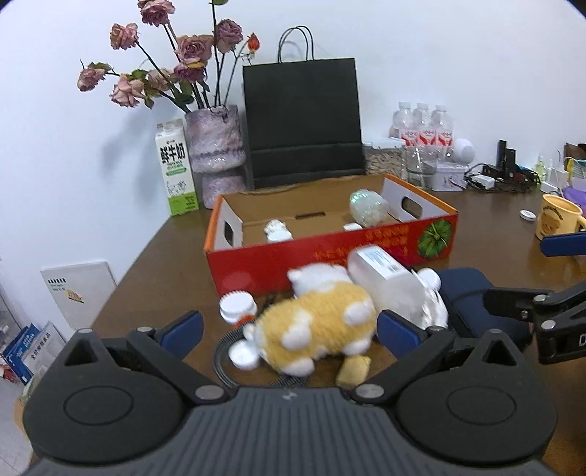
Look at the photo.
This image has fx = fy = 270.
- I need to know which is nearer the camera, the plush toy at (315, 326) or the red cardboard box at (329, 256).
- the plush toy
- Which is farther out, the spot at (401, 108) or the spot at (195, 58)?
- the spot at (401, 108)
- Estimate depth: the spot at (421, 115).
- about 638 millimetres
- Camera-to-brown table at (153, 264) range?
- about 434 millimetres
